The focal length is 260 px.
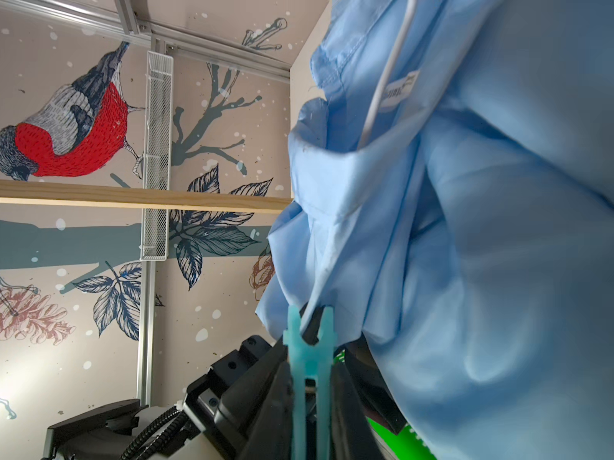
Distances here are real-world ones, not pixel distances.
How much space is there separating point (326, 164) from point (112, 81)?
80.3 cm

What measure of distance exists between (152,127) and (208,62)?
10.19 inches

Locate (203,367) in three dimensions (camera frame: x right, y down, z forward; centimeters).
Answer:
(-28.6, 35.4, 72.0)

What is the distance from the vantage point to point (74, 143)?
619 mm

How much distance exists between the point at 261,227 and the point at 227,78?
16.83 inches

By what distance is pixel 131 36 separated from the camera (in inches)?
25.56

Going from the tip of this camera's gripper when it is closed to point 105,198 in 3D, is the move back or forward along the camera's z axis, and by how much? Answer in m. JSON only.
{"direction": "forward", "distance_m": 0.249}

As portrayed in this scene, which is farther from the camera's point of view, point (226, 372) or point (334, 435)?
point (226, 372)

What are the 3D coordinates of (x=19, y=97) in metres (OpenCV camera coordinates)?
(-0.644, -0.277, 0.580)

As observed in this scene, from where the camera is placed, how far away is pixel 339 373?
8.5cm

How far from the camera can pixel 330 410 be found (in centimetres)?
8.8

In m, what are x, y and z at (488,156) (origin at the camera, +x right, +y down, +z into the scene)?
(0.081, -0.031, 0.115)

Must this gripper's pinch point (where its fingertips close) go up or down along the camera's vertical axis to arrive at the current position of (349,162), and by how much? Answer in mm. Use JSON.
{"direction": "up", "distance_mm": 74}

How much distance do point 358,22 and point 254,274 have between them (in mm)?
703

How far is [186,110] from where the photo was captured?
2.364ft

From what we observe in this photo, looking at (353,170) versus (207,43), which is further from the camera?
(207,43)

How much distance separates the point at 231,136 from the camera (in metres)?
0.768

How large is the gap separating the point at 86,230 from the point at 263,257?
440 mm

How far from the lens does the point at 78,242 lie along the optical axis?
0.617 metres

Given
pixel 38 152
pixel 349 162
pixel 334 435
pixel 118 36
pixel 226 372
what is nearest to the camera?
pixel 334 435

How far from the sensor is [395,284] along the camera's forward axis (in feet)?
0.523

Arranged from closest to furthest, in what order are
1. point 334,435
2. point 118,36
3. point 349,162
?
point 334,435, point 349,162, point 118,36

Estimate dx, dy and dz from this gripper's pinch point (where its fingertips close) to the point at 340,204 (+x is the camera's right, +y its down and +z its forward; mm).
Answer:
(13, -60, 15)

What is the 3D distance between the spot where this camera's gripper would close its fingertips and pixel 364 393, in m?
0.214

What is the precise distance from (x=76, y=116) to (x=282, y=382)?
824mm

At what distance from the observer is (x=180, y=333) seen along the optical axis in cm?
69.8
